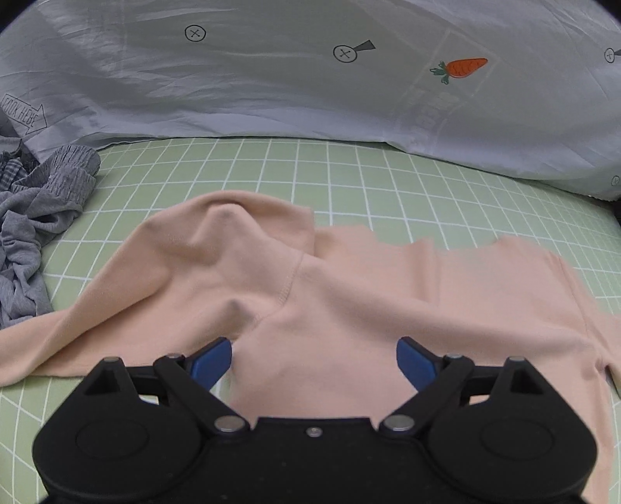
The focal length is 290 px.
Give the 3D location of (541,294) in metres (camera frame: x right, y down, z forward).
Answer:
(0.237, 0.026, 0.237)

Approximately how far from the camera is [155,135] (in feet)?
1.165

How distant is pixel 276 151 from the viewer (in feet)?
1.137

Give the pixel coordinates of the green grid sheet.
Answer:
[349, 174]

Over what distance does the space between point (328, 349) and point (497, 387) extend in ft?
0.422

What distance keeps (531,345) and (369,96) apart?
0.337m

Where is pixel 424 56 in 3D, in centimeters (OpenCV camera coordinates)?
(12.6, -24.9, 25.1)

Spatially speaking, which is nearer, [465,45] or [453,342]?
[453,342]

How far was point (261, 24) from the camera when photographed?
0.240 m

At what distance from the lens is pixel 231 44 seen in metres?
0.265

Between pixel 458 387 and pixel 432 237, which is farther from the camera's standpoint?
pixel 432 237

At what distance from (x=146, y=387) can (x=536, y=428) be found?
108 millimetres

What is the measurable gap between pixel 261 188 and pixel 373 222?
123 mm

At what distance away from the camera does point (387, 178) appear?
0.326 meters

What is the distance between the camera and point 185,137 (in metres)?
0.365

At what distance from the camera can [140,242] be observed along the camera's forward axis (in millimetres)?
173

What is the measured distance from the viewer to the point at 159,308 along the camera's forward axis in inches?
7.17

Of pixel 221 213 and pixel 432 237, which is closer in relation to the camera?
pixel 221 213
